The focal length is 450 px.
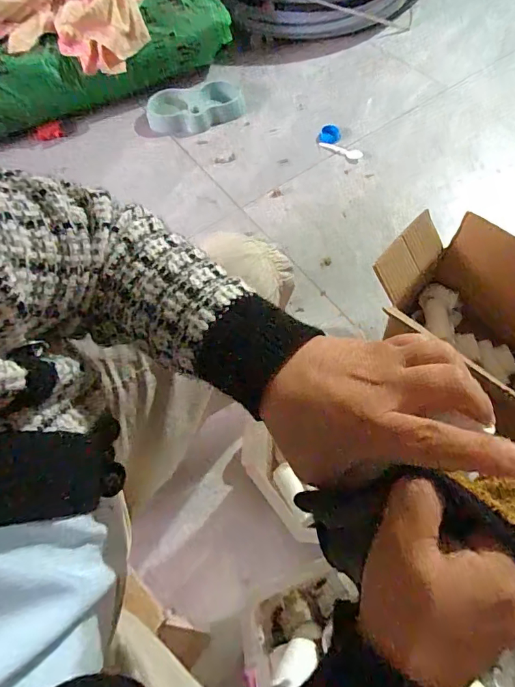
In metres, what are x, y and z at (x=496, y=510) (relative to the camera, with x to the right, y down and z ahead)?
(0.118, 0.078, 0.239)

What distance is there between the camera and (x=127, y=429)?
473mm

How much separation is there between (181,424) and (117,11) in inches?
47.79

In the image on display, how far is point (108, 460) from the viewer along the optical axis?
0.324 m

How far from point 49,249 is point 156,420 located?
0.778ft

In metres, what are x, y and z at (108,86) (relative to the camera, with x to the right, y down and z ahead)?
(-0.430, -0.744, 1.194)

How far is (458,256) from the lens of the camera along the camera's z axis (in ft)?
2.699

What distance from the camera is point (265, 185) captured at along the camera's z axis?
3.857 ft

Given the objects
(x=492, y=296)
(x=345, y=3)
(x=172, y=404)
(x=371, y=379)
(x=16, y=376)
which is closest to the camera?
(x=16, y=376)

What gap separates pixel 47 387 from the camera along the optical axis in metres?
0.258

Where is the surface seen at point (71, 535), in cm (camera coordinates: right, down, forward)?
(-10.3, 10.2, 28.4)

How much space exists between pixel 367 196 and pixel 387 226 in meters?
0.107

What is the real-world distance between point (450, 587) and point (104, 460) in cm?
21.2

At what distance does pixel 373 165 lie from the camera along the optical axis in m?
1.170

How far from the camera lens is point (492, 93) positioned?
136.6cm

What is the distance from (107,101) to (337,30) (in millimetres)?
867

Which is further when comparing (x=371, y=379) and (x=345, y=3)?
(x=345, y=3)

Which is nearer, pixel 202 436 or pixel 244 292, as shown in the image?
pixel 244 292

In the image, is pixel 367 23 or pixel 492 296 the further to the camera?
pixel 367 23

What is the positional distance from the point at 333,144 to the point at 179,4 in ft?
2.048

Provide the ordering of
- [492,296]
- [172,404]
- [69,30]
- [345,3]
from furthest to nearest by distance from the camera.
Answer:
[345,3]
[69,30]
[492,296]
[172,404]

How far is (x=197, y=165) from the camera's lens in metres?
1.206

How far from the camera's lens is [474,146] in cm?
120.4
